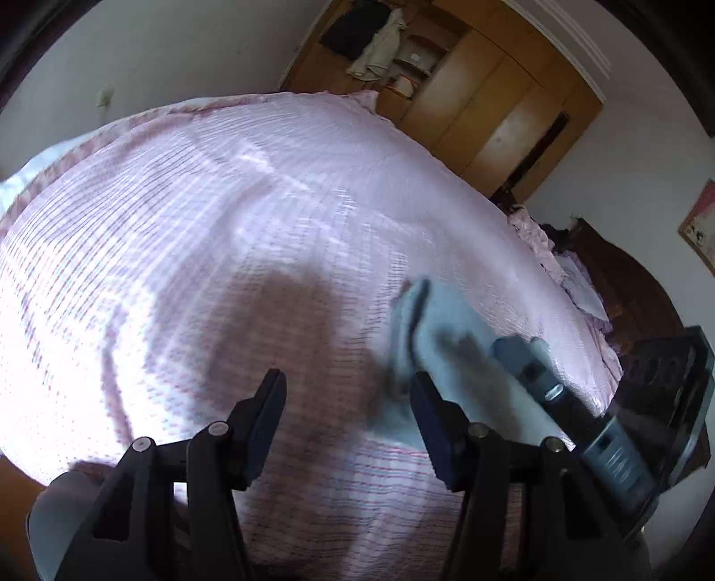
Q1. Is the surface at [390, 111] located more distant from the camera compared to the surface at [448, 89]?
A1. Yes

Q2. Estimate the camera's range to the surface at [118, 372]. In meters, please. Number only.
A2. 0.11

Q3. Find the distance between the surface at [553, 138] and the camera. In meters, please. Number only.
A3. 1.69

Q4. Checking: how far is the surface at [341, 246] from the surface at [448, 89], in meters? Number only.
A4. 2.61

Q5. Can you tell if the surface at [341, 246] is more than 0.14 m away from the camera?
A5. Yes

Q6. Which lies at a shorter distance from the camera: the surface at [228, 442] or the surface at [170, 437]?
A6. surface at [228, 442]

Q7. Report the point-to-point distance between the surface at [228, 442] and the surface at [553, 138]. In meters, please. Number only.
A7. 3.06

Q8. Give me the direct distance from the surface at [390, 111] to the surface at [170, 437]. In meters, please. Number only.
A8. 2.86

